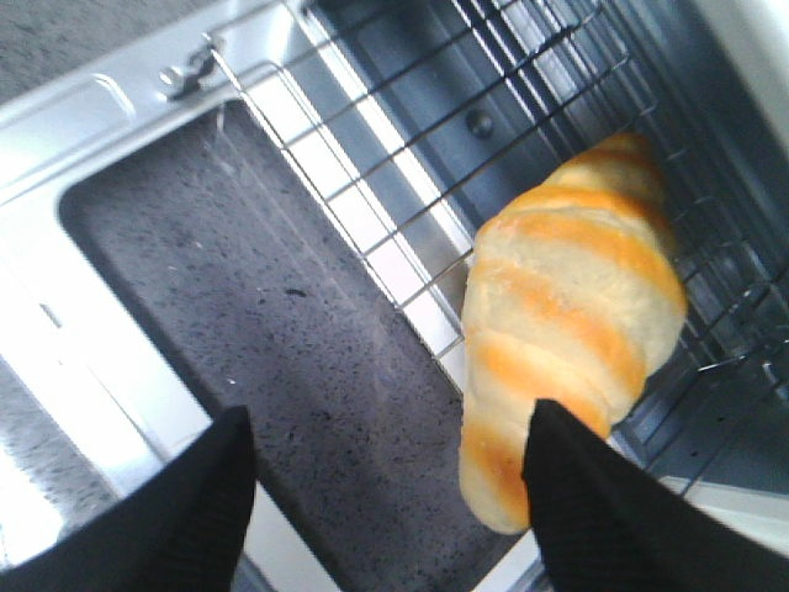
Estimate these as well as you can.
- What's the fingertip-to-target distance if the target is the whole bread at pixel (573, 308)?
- 3.9 in.
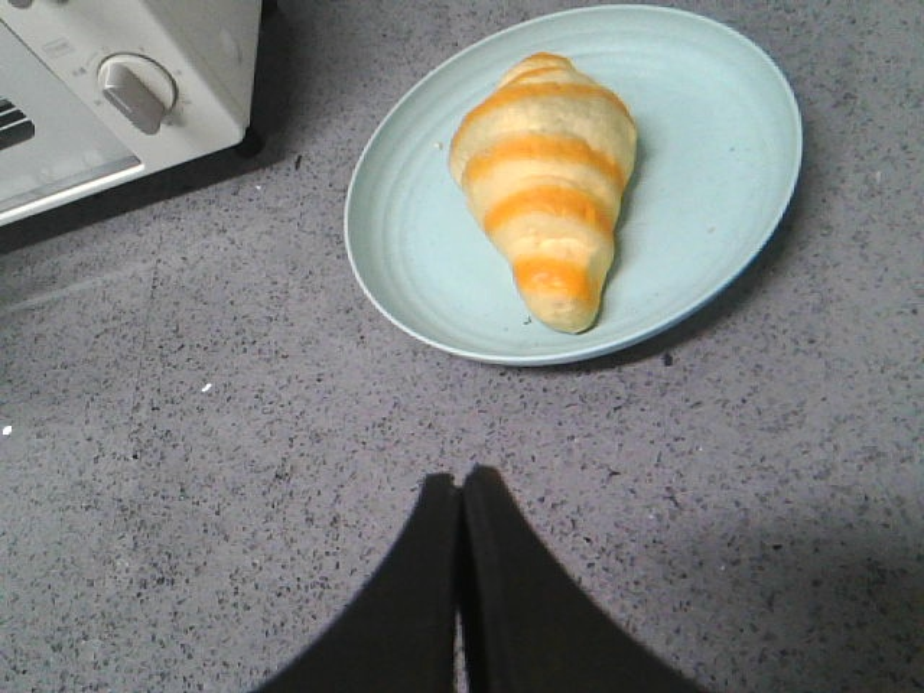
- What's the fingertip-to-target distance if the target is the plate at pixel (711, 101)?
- 10.6 in.
